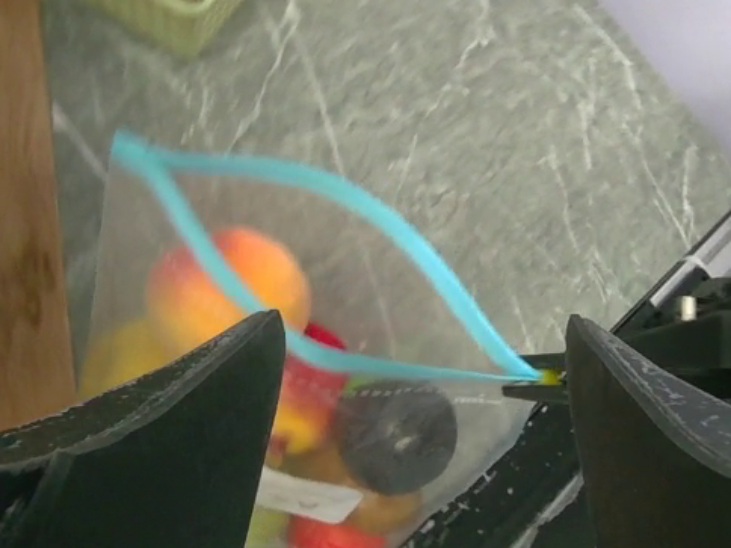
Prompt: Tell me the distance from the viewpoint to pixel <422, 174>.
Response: About 0.613 meters

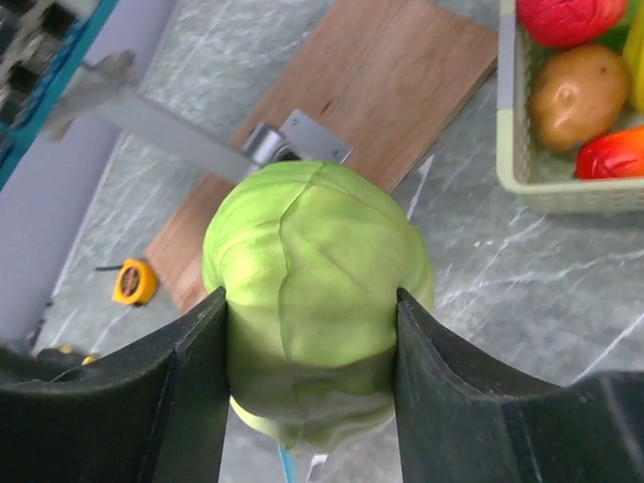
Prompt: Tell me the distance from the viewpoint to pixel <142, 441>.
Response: About 0.072 meters

